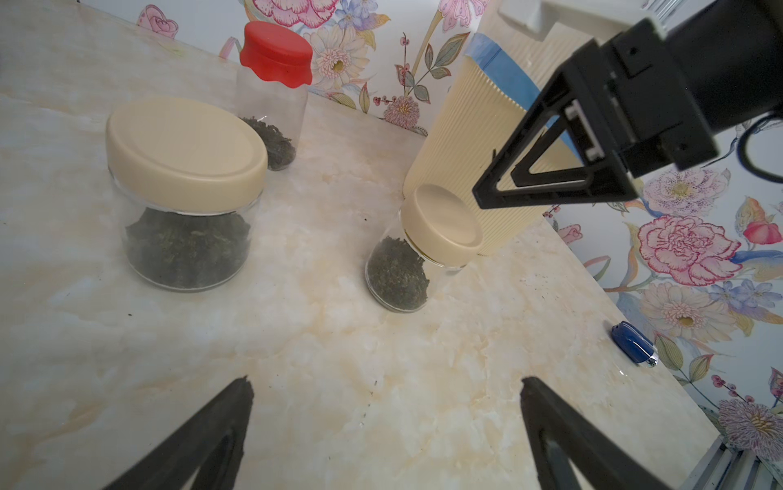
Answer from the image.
If you want to line up with the beige lid at (x=186, y=154), is it a left or a right move?
=> left
If you want to line up with the red-capped jar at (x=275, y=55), is it a left or a right move?
=> left
In the end effector frame, what up/down move lines me up with the beige lid at (x=186, y=154)?
=> 5.8 cm up
Could you estimate how far the beige lid at (x=186, y=154) is from the camera?
=> about 15.5 cm
How far up or down in the gripper frame must the TCP shift to be aligned with the red-capped jar?
=> 11.6 cm up
